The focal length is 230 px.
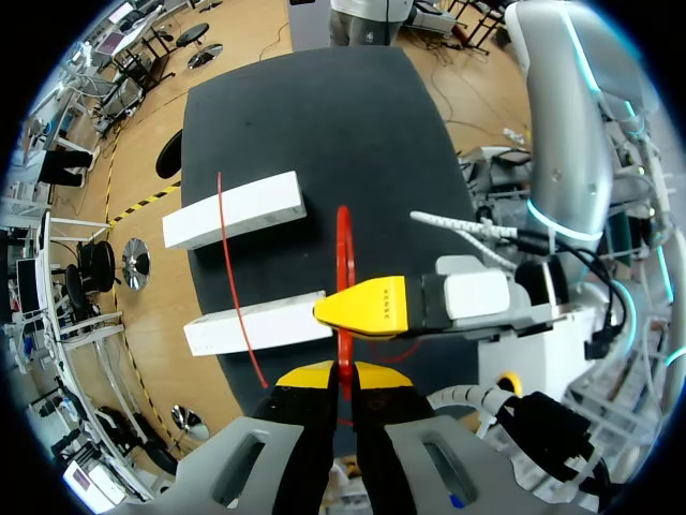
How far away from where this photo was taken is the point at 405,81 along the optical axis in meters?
0.470

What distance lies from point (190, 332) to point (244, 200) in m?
0.261

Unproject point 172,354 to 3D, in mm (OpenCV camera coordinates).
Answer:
(-1257, 634, 1164)

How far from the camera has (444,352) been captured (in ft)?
1.628

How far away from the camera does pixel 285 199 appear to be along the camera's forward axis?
1.135 feet

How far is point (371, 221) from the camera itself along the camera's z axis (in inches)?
18.56

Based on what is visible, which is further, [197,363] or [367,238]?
[197,363]

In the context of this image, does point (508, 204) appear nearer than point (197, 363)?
Yes

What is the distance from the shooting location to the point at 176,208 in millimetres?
1140

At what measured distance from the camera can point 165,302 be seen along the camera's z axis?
3.786 feet

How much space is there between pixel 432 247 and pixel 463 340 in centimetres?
25.2

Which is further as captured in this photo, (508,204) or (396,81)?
(508,204)

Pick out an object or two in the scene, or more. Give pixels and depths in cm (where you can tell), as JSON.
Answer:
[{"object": "red tape", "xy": [343, 241]}, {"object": "table", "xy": [323, 119], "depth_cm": 45.5}]

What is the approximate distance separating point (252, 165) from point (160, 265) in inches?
50.46

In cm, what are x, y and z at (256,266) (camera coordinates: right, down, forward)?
(-19.2, 0.2, 45.1)

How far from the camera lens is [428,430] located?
0.197ft

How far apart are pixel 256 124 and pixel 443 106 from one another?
5.025ft

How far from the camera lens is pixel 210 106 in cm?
42.2
